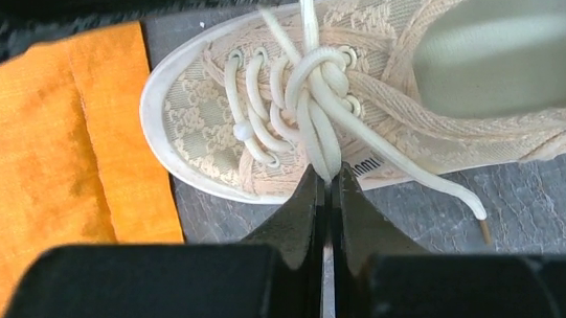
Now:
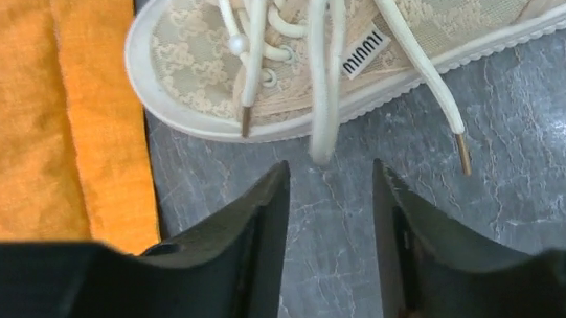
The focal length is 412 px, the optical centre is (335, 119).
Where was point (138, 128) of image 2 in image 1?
[164, 184]
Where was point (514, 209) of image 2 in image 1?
hidden
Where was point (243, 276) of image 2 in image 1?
on the gripper
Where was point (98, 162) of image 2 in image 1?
[131, 219]
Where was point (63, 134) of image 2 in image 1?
[97, 196]
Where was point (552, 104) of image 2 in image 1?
[562, 176]
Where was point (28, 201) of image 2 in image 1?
hidden
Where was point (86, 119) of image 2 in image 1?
[116, 181]
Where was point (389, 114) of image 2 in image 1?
hidden
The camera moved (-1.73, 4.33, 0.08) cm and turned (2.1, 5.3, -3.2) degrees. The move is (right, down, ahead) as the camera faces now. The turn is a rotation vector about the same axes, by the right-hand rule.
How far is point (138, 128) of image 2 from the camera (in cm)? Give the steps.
Same point in image 1: (164, 184)
Lens distortion: small
Without the rotation = (164, 184) rotated by (-2.1, -5.3, 3.2) degrees = (112, 192)
Shift in y = 192 - 128 = 64 px
Pixels from centre = 192 - 119 = 73 px
Depth = (focal length * move down - pixels from centre * move ahead) / shift = (412 * 4.33 - 73 * 0.08) / 64 = (1783.96 - 5.84) / 64 = 1778.12 / 64 = 27.8 cm
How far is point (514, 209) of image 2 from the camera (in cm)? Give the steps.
Same point in image 1: hidden, so can't triangulate
Depth by eye ≈ 20.0 cm
